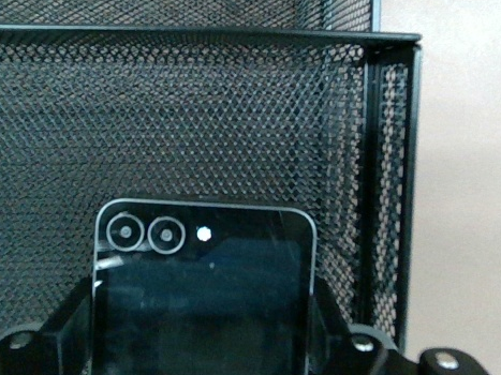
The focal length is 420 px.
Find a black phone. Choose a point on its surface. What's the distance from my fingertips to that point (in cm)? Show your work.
Where the fingertips would meet: pixel (207, 294), depth ≈ 16.4 cm
Black phone: pixel (204, 282), depth ≈ 14.1 cm
Forward = object depth - fingertip depth = 14.1 - 16.4 = -2.3 cm
Right of the fingertips ≈ 0.1 cm
Down from the fingertips ≈ -1.3 cm
Total distance = √(forward² + right² + down²) = √((-2.3)² + 0.1² + (-1.3)²) = 2.6 cm
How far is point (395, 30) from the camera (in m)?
0.276
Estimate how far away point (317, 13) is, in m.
0.264
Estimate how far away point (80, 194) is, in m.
0.263
